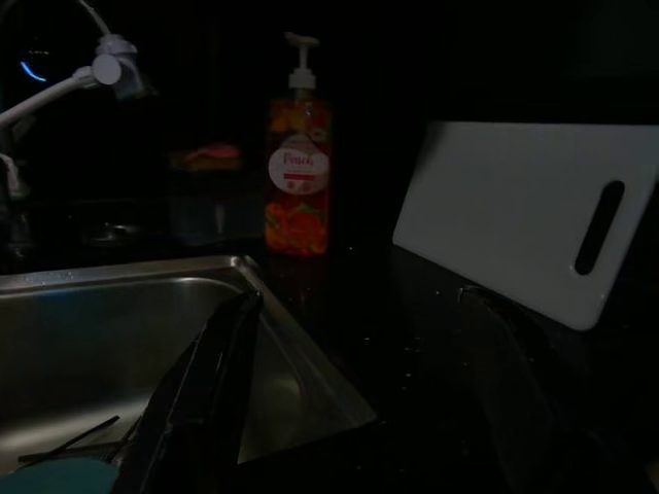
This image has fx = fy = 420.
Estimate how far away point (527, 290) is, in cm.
44.7
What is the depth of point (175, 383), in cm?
7.0
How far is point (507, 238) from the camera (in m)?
0.48
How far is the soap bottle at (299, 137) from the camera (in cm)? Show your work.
Physical size ≈ 27.3 cm
Opposite edges: (295, 254), (303, 36)
Size in pixels = sqrt((303 - 295)^2 + (254 - 36)^2) = 218 px
Distance = focal length * physical size / size in pixels = 420 * 27.3 / 218 = 52.6 cm
